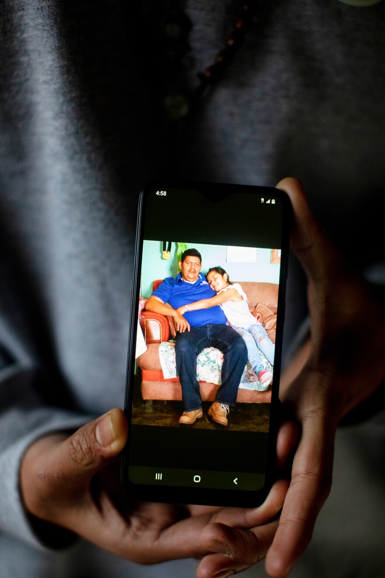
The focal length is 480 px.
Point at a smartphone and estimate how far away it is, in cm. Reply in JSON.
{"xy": [204, 342], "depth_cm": 24.6}
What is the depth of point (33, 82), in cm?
28.7
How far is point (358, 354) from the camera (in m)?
0.278
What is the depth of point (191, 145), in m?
0.306
